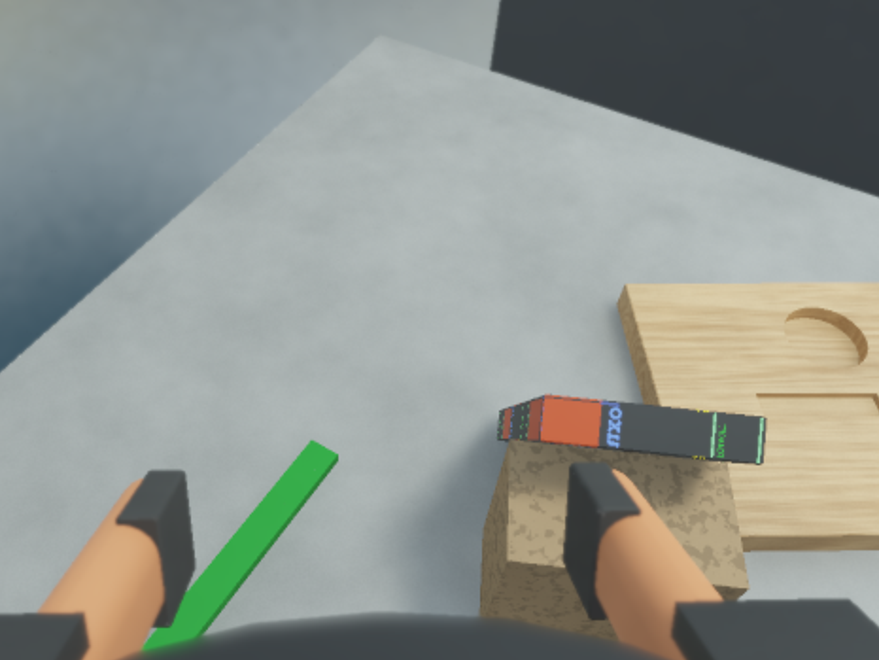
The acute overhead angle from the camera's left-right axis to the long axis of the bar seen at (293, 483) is 60 degrees.
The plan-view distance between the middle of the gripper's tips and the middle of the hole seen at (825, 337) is 9.7 inches.
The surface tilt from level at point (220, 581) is 0 degrees.
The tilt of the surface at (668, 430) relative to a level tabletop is 32 degrees.
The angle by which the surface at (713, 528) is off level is 0 degrees.
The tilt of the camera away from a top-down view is 41 degrees.
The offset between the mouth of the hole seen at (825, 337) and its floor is 0.3 inches.
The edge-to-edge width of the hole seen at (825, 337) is 1.4 inches.
